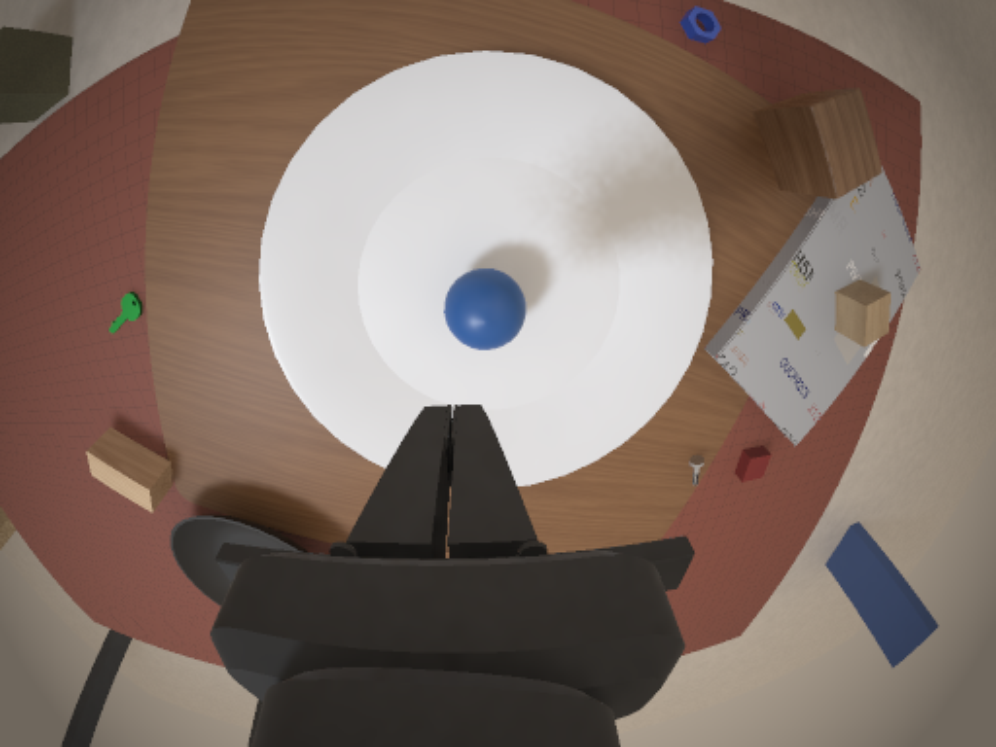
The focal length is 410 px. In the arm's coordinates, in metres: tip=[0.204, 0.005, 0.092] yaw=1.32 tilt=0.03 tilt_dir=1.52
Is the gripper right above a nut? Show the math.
Nut: pixel (705, 20)
Going straight down, the gripper lands at: (457, 339)
Error right in the picture ≈ 0.143 m
Error up in the picture ≈ 0.181 m
Picture right, in the arm's axes = (cos(yaw), sin(yaw)) = (cos(1.32), sin(1.32)) = (0.248, 0.969)
Picture up, in the arm's axes = (-sin(yaw), cos(yaw)) = (-0.969, 0.248)
Move = error right · picture right + error up · picture up = 0.143 · (0.248, 0.969) + 0.181 · (-0.969, 0.248) = (-0.140, 0.183) m
Target = tip + move = (0.204, 0.005) + (-0.140, 0.183) = (0.064, 0.188) m
Distance to move = √((-0.140)² + 0.183²) = 0.230 m
Lined up (within 0.02 m)? 0.230 ≥ 0.02, so no
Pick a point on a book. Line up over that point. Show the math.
Book: pixel (800, 306)
Going straight down, the gripper lands at: (457, 339)
Error right in the picture ≈ 0.222 m
Error up in the picture ≈ 0.009 m
Picture right, in the arm's axes = (cos(yaw), sin(yaw)) = (cos(1.32), sin(1.32)) = (0.248, 0.969)
Picture up, in the arm's axes = (-sin(yaw), cos(yaw)) = (-0.969, 0.248)
Move = error right · picture right + error up · picture up = 0.222 · (0.248, 0.969) + 0.009 · (-0.969, 0.248) = (0.046, 0.217) m
Target = tip + move = (0.204, 0.005) + (0.046, 0.217) = (0.250, 0.222) m
Distance to move = √(0.046² + 0.217²) = 0.222 m
Lined up before the move (within 0.02 m)? 0.222 ≥ 0.02, so no
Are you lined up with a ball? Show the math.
Ball: pixel (485, 308)
Going straight down, the gripper lands at: (457, 339)
Error right in the picture ≈ 0.013 m
Error up in the picture ≈ 0.018 m
Picture right, in the arm's axes = (cos(yaw), sin(yaw)) = (cos(1.32), sin(1.32)) = (0.248, 0.969)
Picture up, in the arm's axes = (-sin(yaw), cos(yaw)) = (-0.969, 0.248)
Move = error right · picture right + error up · picture up = 0.013 · (0.248, 0.969) + 0.018 · (-0.969, 0.248) = (-0.014, 0.017) m
Target = tip + move = (0.204, 0.005) + (-0.014, 0.017) = (0.190, 0.022) m
Distance to move = √((-0.014)² + 0.017²) = 0.022 m
Lined up (within 0.02 m)? 0.022 ≥ 0.02, so no
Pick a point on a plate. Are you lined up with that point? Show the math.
Plate: pixel (506, 203)
Going straight down, the gripper lands at: (457, 339)
Error right in the picture ≈ 0.027 m
Error up in the picture ≈ 0.062 m
Picture right, in the arm's axes = (cos(yaw), sin(yaw)) = (cos(1.32), sin(1.32)) = (0.248, 0.969)
Picture up, in the arm's axes = (-sin(yaw), cos(yaw)) = (-0.969, 0.248)
Move = error right · picture right + error up · picture up = 0.027 · (0.248, 0.969) + 0.062 · (-0.969, 0.248) = (-0.053, 0.042) m
Target = tip + move = (0.204, 0.005) + (-0.053, 0.042) = (0.151, 0.047) m
Distance to move = √((-0.053)² + 0.042²) = 0.068 m
Lined up (within 0.02 m)? 0.068 ≥ 0.02, so no
